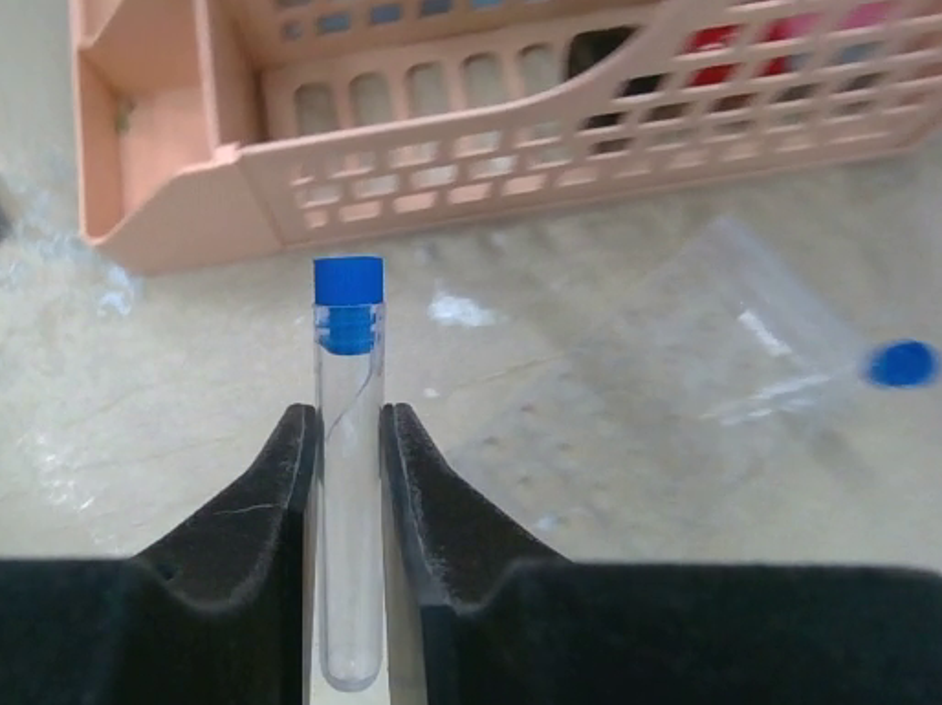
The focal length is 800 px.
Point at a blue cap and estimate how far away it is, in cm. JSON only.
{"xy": [347, 279], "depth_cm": 14.0}
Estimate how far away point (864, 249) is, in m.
0.306
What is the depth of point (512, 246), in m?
0.318
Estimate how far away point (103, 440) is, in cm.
31.6
